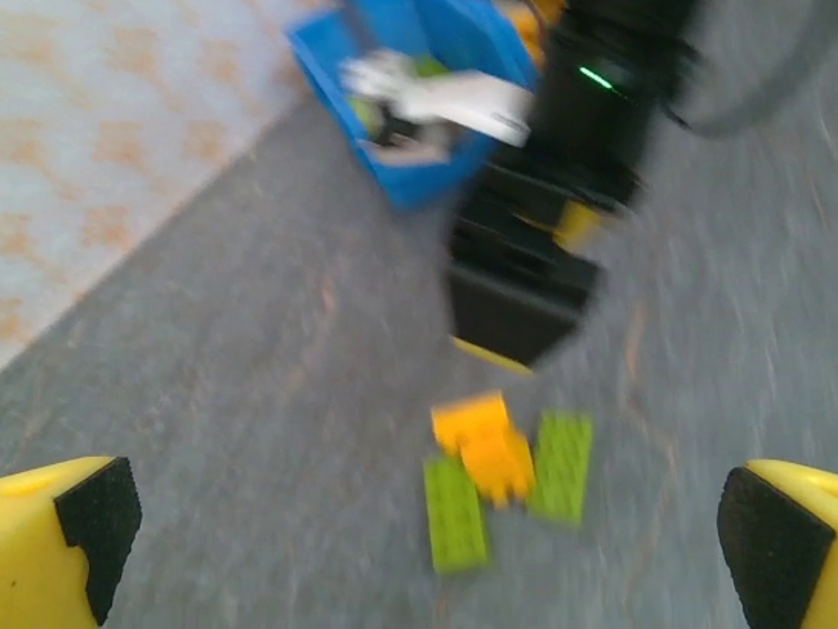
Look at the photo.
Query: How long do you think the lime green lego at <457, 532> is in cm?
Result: 6.5 cm
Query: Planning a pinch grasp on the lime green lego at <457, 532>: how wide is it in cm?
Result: 3.3 cm
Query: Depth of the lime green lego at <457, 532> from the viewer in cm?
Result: 35.7 cm
